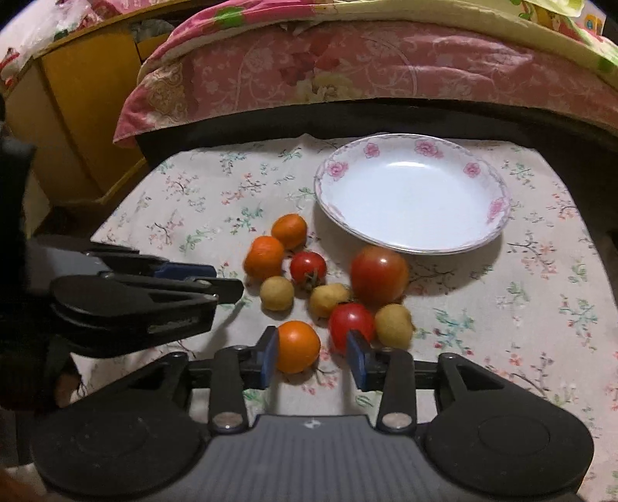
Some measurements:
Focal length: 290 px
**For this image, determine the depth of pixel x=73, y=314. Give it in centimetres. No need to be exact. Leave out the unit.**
8

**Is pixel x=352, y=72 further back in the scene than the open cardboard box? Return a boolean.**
Not in this picture

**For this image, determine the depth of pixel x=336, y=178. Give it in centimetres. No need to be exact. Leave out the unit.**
28

